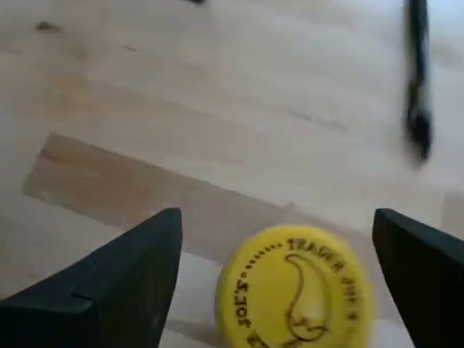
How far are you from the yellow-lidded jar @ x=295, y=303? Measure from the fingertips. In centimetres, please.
2.5 cm
